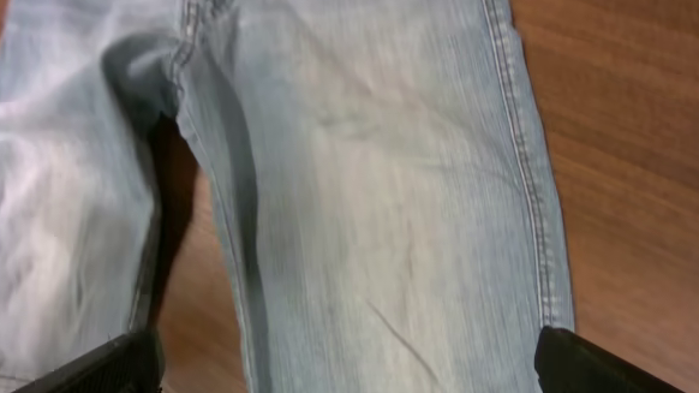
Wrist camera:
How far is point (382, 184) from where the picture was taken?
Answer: 265 mm.
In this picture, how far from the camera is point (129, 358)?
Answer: 81 mm.
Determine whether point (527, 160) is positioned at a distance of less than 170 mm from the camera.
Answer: No.
